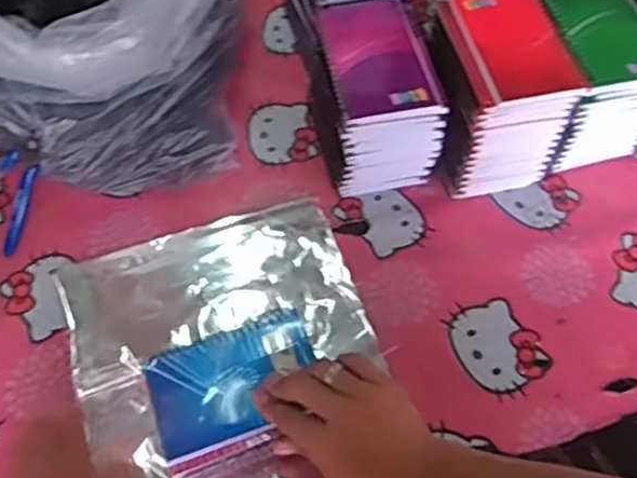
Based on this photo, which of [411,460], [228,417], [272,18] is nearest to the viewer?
[411,460]

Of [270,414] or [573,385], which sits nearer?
[270,414]

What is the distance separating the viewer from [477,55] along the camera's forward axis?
622 millimetres

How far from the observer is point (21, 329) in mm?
643

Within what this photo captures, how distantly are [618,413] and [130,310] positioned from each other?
0.439 meters

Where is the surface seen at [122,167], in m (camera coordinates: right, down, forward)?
(-0.190, -0.070, 0.671)

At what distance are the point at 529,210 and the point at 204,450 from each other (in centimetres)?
39.4

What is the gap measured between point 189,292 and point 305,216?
0.441ft

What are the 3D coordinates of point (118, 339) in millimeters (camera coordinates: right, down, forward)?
(-180, 88, 641)

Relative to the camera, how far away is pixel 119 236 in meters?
0.695

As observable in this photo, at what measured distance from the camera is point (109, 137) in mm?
654

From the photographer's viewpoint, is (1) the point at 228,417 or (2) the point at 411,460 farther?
(1) the point at 228,417

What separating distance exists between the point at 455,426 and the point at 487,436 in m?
0.027

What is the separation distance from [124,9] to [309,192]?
25.6 cm

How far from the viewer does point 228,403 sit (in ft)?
1.856

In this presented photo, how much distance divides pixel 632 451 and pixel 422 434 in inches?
8.54

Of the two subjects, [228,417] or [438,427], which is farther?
[438,427]

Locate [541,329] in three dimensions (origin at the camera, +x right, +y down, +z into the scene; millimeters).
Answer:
(204, 80, 667)

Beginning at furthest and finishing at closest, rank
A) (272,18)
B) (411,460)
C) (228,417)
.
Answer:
1. (272,18)
2. (228,417)
3. (411,460)

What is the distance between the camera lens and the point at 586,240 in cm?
71.0

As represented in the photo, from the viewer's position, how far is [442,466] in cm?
50.2

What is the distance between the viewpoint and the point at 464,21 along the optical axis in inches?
25.27

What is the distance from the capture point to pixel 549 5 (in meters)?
0.652
